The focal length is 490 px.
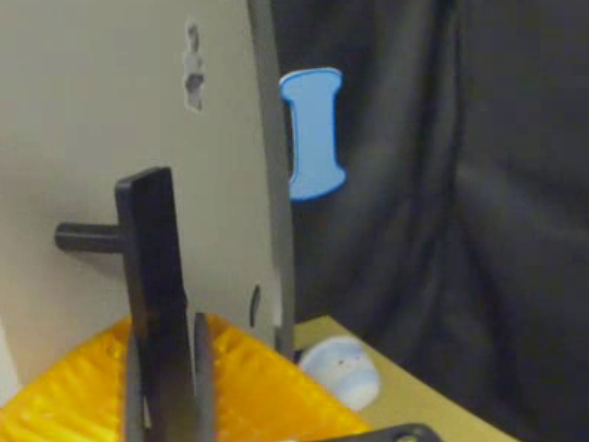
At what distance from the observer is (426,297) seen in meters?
1.264

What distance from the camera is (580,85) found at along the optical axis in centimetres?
83.1

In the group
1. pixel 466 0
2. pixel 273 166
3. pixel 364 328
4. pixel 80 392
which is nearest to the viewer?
pixel 80 392

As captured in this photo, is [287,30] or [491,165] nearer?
[287,30]

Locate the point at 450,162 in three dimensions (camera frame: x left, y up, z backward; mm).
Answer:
(-387, 146, -1150)

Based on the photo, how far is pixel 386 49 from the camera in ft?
3.276

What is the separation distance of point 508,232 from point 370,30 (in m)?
0.614

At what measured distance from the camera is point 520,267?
106.3cm

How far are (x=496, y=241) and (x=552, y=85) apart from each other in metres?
0.429

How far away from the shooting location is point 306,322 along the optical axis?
43.87 inches

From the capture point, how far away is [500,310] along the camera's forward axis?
1130mm

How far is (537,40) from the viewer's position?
0.888 m

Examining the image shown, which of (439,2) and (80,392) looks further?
(439,2)

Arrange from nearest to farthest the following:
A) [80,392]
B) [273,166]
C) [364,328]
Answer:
[80,392] → [273,166] → [364,328]

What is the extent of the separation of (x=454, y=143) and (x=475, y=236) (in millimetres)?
267

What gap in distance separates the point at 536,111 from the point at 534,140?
6.9 centimetres

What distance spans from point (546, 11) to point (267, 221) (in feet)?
2.824

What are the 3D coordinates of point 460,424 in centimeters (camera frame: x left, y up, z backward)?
(-28.8, -38.7, -69.8)

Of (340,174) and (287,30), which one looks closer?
(287,30)

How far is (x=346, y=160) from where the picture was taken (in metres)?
1.036

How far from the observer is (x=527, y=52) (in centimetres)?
92.1

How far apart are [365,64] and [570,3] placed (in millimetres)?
485

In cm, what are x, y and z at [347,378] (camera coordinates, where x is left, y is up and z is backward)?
(-10.2, -30.7, -78.8)
